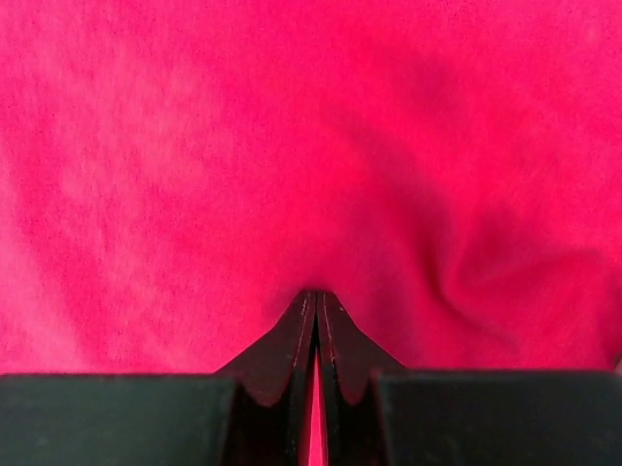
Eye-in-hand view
What's the z-distance of the surface at (x=222, y=298) from the camera, in cm? Round it. Just the number.
14
What's the z-distance of the surface at (x=101, y=213) from the camera, in cm? Round it. Just the number.
13
What's the z-distance of the surface at (x=235, y=222) from the camera, in cm? Round it. Just the number.
13
What's the z-distance of the surface at (x=114, y=98) from the camera, in cm? Round it. Just the number.
12
What's the z-distance of the surface at (x=544, y=41) from the camera, in cm? Round it. Just the number.
13
What's the z-distance of the surface at (x=351, y=122) from the camera, in cm? Round it. Just the number.
12
Estimate how far from the lens the surface at (x=31, y=352) is. Report lengths in cm. Round it. Just the number.
14
How far off is the surface at (x=235, y=222) from the surface at (x=114, y=98), in cm? Round it. Just the number.
5
